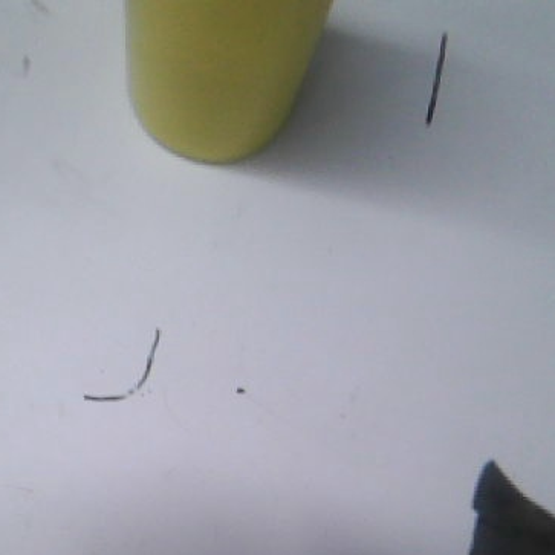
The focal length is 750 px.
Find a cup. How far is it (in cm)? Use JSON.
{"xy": [216, 68], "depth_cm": 22.4}
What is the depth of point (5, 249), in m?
0.280
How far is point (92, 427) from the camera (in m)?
0.272
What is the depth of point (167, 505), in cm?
26.9
